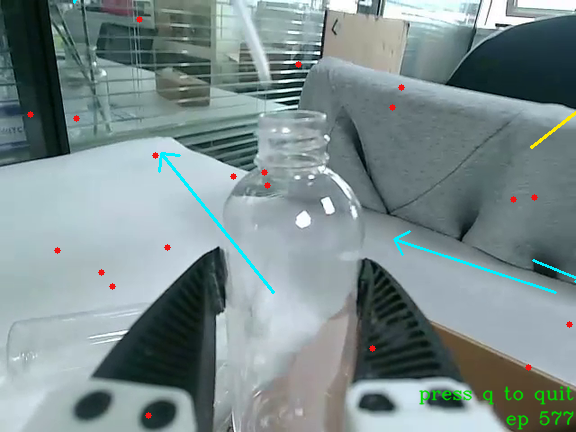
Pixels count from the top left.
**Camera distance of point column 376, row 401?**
0.074 m

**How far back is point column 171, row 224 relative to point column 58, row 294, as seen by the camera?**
0.131 m

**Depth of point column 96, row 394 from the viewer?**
0.073 m

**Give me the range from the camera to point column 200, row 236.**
0.465 m

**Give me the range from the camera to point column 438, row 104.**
0.370 m

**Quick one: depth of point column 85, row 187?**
0.547 m

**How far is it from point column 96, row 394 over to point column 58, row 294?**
0.328 m

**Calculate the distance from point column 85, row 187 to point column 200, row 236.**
0.202 m

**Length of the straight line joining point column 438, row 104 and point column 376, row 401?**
0.346 m

